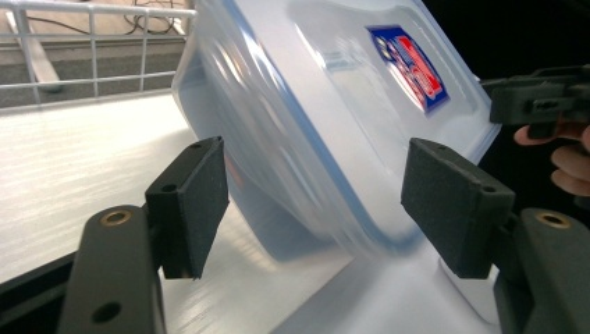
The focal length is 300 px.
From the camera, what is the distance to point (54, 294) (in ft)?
0.208

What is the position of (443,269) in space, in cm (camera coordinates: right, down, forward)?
(23.5, 16.2, 47.7)

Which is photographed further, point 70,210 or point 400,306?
point 400,306

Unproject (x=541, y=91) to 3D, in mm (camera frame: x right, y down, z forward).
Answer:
(165, -51, 200)

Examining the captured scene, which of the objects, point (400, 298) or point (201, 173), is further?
point (400, 298)

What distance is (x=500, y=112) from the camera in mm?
209

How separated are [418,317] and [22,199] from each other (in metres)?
0.480

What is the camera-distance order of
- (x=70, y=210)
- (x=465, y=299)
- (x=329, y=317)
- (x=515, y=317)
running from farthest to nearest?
(x=465, y=299)
(x=329, y=317)
(x=70, y=210)
(x=515, y=317)

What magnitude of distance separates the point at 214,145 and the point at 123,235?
0.159 feet

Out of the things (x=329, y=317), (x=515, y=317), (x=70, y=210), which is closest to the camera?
(x=515, y=317)

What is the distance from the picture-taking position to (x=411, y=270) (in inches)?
17.65

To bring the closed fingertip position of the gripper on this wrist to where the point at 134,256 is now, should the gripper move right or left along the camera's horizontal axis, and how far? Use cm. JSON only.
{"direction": "left", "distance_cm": 4.1}

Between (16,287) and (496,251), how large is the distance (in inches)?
4.39

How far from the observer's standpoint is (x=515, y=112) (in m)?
0.202

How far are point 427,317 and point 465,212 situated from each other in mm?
401

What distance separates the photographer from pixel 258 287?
1.071 ft

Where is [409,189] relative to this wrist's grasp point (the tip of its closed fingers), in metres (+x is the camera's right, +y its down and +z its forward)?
(0.037, 0.007, 0.011)

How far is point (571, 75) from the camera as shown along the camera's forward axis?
0.785ft

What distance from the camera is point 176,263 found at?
7.9cm

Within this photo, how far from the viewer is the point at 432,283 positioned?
449mm

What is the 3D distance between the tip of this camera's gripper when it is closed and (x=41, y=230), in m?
0.318

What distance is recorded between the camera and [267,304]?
0.320 meters

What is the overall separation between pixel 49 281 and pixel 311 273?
32.2cm

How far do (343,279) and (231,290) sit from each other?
0.499 feet

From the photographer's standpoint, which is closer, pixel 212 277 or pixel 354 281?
pixel 212 277

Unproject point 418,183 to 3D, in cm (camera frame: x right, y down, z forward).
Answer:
(4.6, 0.6, 11.2)

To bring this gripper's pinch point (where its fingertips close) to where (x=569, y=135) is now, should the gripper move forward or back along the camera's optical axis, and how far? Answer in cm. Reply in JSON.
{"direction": "forward", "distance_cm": 13.8}
